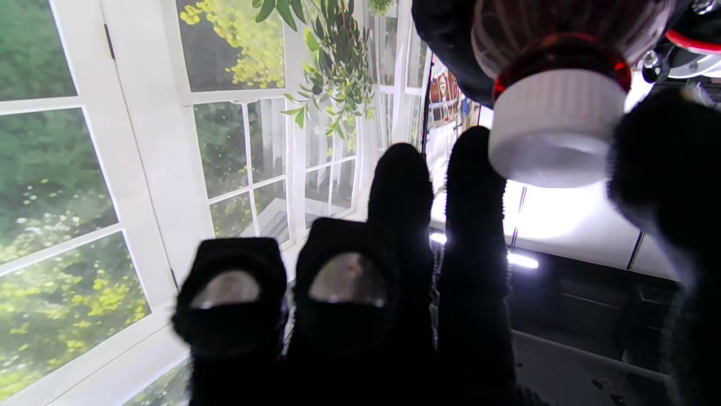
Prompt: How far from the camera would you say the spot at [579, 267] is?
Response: 2408 mm

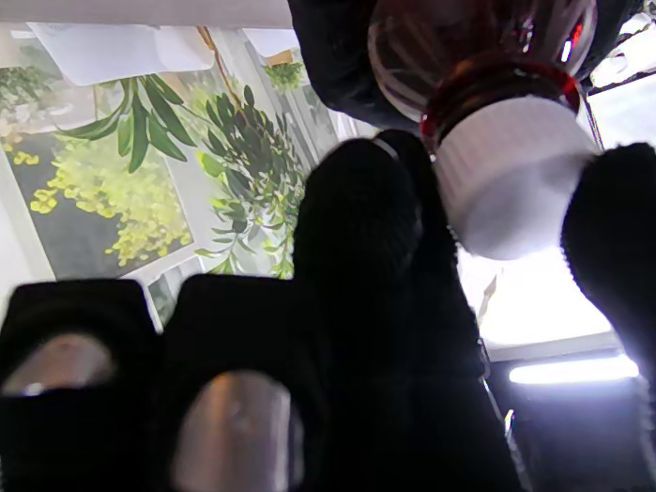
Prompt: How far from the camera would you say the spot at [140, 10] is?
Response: 591 mm

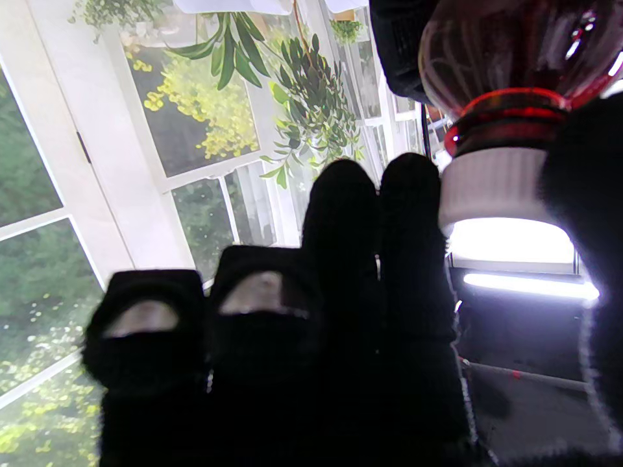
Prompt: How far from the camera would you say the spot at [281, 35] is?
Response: 681 mm

